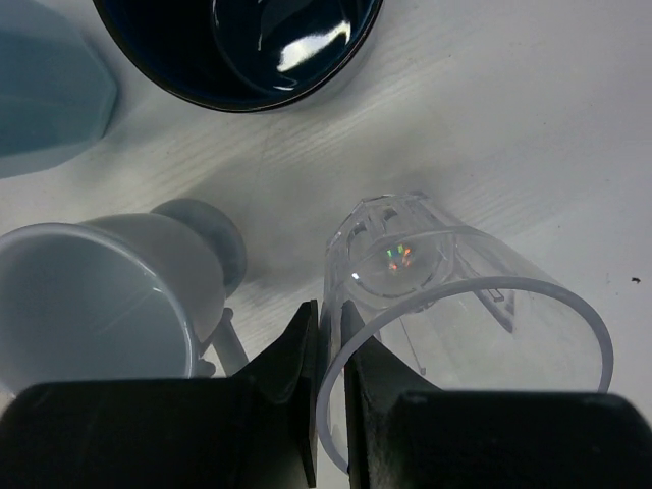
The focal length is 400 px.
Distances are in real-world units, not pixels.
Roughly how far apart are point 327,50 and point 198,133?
81mm

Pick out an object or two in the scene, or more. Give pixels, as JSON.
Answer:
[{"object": "clear glass", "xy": [459, 296]}]

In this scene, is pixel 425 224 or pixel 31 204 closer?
pixel 425 224

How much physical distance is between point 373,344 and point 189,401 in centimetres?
7.3

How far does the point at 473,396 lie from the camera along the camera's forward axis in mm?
33

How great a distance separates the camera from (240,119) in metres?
0.212

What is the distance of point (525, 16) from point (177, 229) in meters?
0.190

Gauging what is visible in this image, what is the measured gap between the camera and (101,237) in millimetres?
132

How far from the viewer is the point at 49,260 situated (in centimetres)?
15.0

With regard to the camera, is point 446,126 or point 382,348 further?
point 446,126

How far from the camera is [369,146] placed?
210mm

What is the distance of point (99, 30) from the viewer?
0.204m

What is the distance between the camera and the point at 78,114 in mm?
168

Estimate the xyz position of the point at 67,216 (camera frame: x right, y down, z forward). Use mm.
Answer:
(-158, -20, 235)

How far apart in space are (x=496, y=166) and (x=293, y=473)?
0.629ft

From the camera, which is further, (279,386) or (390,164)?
(390,164)

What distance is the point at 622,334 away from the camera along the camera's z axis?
228 mm

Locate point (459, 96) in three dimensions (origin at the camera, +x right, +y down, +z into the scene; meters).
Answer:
(0.063, -0.077, 0.199)
